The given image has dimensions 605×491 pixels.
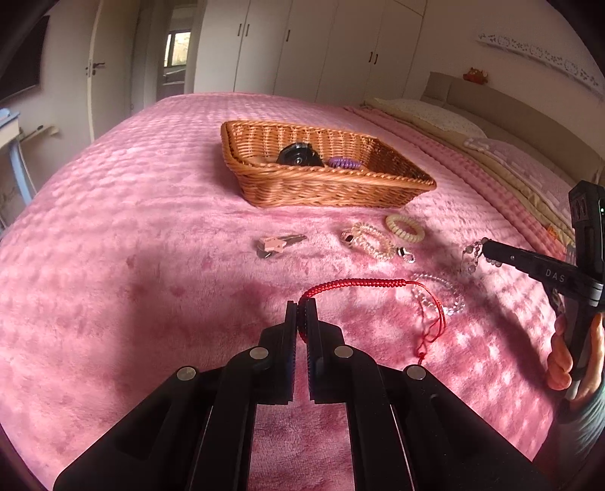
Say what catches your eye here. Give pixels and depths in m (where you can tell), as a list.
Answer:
- red cord bracelet (354,283)
- pink bed (151,226): 0.190 m

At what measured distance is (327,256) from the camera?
8.34 inches

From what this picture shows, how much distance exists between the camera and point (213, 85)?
4.935 feet

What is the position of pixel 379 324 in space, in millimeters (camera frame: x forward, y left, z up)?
(164, -58, -57)

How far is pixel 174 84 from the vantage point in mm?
2915

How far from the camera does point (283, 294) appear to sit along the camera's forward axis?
0.169 meters

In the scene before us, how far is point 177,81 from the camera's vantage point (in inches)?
115.49

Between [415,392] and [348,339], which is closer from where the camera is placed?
[415,392]

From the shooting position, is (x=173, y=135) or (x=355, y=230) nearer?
(x=355, y=230)

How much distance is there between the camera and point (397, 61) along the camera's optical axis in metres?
1.657

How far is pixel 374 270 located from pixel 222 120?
0.549m

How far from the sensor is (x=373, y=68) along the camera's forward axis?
169.5 cm

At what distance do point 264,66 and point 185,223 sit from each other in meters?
2.031

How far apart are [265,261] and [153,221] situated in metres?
0.123

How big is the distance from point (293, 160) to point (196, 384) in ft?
0.886

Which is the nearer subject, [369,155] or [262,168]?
[262,168]

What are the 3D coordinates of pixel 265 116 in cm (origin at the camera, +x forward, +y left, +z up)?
(62.4, 11.2, 41.1)

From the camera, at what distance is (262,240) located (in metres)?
0.197
